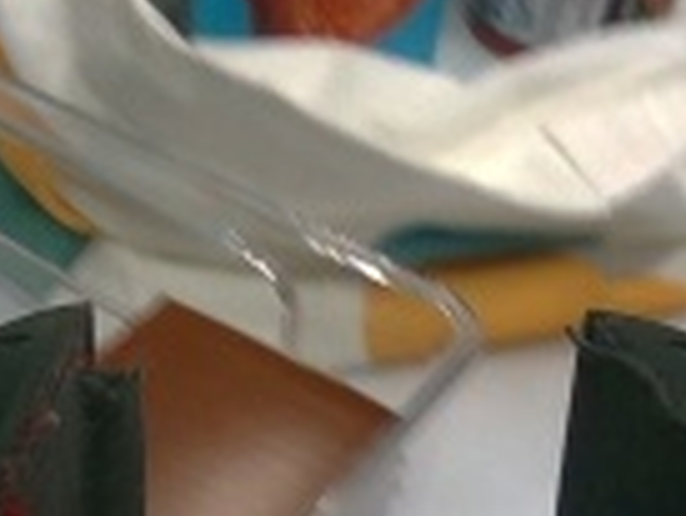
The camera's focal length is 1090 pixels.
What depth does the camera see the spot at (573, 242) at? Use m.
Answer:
0.262
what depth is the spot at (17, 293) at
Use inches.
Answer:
10.3
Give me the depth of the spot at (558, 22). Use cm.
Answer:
36.0
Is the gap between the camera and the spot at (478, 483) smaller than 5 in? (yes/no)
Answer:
No
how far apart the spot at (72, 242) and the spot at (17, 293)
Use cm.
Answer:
2.1
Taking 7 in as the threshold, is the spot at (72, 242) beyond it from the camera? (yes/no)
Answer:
Yes
